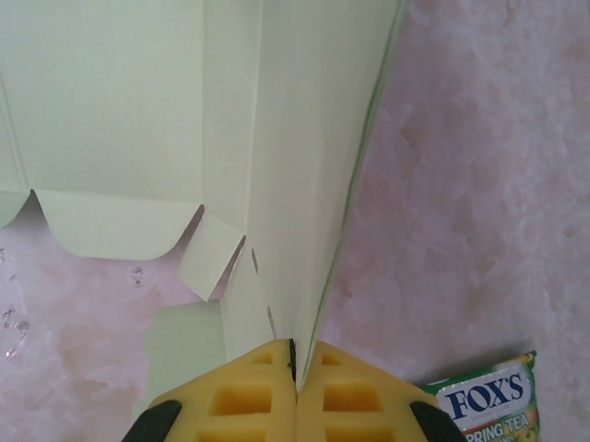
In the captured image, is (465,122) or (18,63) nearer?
(18,63)

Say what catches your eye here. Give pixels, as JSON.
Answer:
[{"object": "box", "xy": [277, 111]}]

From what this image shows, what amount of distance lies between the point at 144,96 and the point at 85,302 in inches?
5.27

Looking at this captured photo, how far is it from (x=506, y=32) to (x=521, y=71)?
3.9 centimetres

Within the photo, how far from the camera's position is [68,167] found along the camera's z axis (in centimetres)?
21.3

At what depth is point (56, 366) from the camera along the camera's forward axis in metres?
0.22

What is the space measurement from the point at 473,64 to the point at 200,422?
0.37 metres

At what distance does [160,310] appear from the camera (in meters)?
0.24

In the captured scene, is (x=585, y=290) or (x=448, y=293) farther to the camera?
(x=585, y=290)

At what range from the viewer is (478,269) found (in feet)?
1.08

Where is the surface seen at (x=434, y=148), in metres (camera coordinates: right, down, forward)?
(0.122, -0.067, 0.316)

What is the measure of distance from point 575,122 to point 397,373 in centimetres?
31.8

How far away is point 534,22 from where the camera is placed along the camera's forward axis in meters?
0.35

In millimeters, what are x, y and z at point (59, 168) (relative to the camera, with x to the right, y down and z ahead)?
(-139, -34, 212)

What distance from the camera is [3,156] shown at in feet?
0.67

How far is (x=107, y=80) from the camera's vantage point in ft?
0.65

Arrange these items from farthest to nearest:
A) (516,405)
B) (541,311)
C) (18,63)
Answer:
1. (541,311)
2. (516,405)
3. (18,63)

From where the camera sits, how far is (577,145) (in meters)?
0.37
